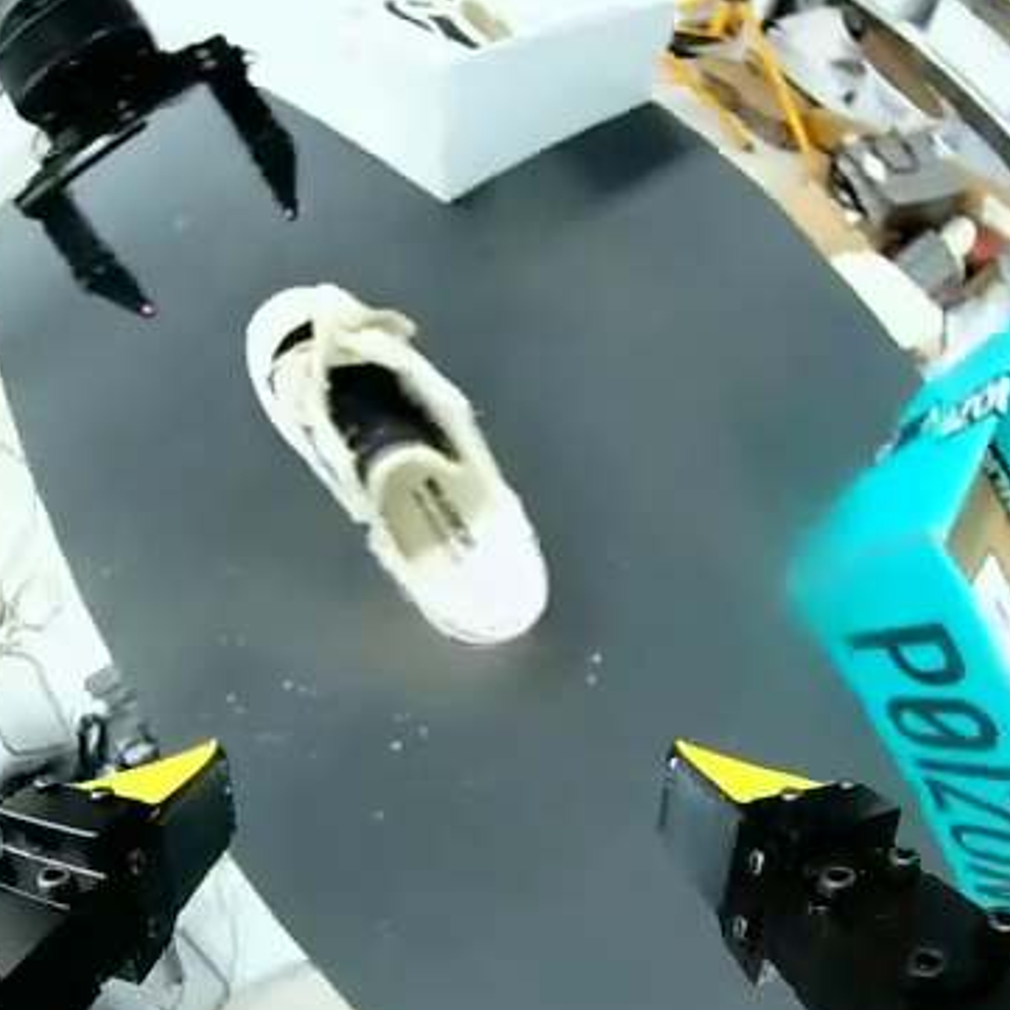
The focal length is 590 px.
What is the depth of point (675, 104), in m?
1.434
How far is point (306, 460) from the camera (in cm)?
37.6
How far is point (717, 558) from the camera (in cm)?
36.7
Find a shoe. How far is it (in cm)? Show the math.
Location: (395, 463)
Opposite edges: (341, 505), (474, 411)
Size in the image = sqrt((474 - 341)^2 + (505 - 411)^2) = 163 px
True size: about 8.6 cm
Depth = focal length * true size / size in the image = 590 * 8.6 / 163 = 31.1 cm
